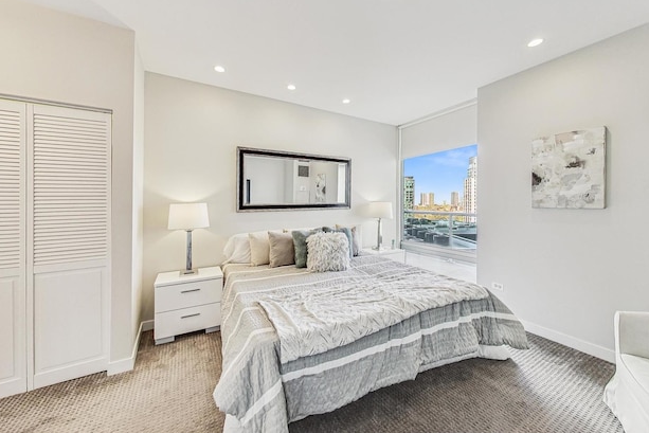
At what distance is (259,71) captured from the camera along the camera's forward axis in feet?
9.05

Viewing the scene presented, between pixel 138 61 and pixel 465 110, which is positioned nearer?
pixel 138 61

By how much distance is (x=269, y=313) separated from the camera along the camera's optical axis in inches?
66.8

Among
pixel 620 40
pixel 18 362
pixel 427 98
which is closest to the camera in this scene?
pixel 18 362

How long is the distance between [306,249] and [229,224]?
1079 mm

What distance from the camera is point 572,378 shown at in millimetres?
2066

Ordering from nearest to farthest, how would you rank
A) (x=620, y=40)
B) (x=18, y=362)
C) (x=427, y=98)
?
(x=18, y=362)
(x=620, y=40)
(x=427, y=98)

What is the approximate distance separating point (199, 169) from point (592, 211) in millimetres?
3934

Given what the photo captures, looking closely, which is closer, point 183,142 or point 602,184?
point 602,184

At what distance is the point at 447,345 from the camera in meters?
1.93

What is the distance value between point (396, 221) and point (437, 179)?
3.34ft

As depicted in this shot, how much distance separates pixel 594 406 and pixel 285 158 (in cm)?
361

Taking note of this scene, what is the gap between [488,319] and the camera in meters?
2.12

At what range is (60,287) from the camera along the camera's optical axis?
1942mm

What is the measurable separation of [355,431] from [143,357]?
6.29ft

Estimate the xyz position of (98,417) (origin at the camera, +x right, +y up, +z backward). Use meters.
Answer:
(-1.41, -1.26, -1.65)

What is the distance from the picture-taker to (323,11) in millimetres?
1897

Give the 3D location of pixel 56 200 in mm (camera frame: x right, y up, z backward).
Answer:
(-1962, 118, -1913)

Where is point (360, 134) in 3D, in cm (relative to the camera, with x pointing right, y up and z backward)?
(58, 133, -430)

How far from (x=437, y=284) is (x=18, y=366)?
124 inches

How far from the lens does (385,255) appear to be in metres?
4.05

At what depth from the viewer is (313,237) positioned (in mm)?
2887

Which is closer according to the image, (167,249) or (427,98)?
(167,249)
